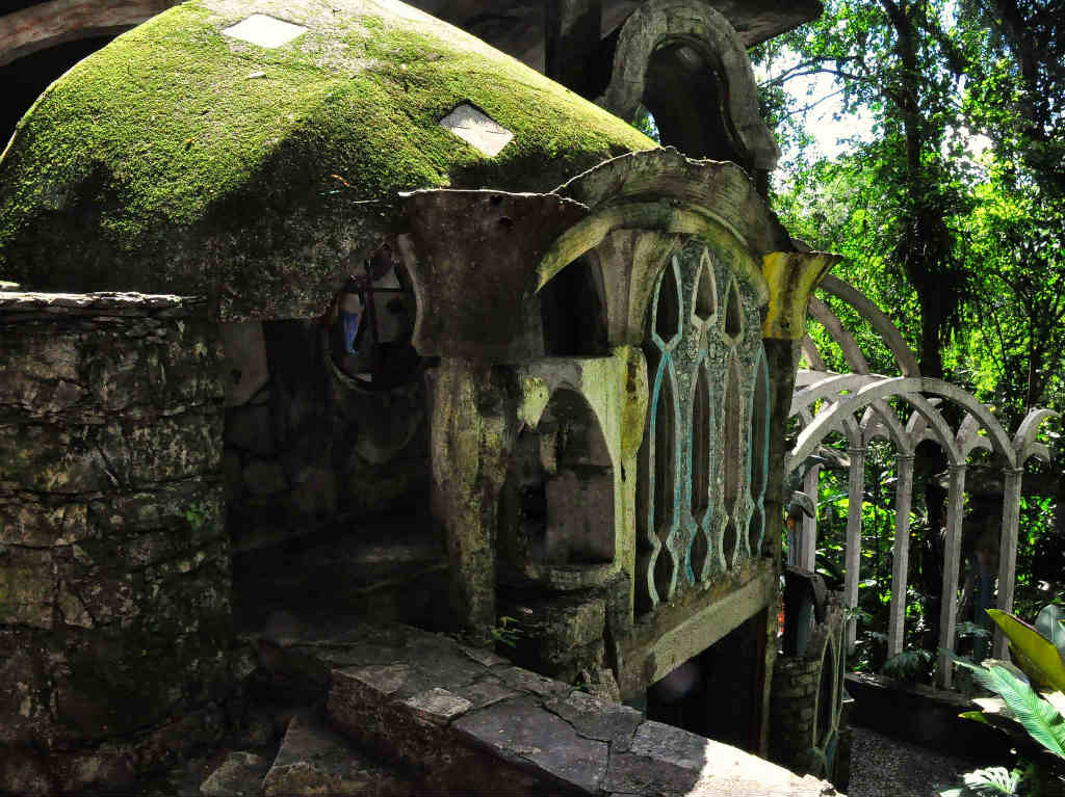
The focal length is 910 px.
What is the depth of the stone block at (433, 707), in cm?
294.1
